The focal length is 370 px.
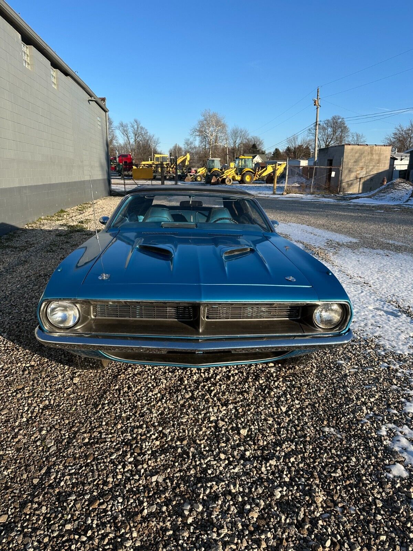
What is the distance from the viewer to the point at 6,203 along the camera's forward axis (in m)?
7.89

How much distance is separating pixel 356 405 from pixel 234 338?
100cm

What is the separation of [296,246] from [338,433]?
1.58 m

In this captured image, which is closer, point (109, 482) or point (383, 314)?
point (109, 482)

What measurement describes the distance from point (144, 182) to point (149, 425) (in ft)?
92.8

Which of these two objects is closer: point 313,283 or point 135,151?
point 313,283

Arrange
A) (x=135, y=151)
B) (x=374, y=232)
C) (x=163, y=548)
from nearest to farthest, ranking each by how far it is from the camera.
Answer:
(x=163, y=548) → (x=374, y=232) → (x=135, y=151)

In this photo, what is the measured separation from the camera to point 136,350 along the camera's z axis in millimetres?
2092

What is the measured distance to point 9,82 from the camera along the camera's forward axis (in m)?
8.16

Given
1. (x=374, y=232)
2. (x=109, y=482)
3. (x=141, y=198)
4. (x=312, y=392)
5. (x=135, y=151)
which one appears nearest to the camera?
(x=109, y=482)

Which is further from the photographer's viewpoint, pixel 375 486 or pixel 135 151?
pixel 135 151

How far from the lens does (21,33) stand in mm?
8969

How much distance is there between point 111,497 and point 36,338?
1.01m

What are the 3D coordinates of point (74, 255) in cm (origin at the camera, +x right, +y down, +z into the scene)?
(-101, -16, 281)

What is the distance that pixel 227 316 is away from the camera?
2188 millimetres

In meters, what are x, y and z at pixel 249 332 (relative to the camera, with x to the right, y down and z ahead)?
(0.25, 0.34, 2.17)

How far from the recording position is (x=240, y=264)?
2496mm

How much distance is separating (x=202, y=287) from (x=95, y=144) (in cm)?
1824

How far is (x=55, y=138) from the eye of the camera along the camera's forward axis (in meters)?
11.6

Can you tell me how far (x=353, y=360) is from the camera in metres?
3.03

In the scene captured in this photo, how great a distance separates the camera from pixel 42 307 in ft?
7.12

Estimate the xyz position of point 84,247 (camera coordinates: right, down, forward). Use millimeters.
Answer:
(-1001, -233, 3023)

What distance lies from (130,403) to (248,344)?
2.94ft
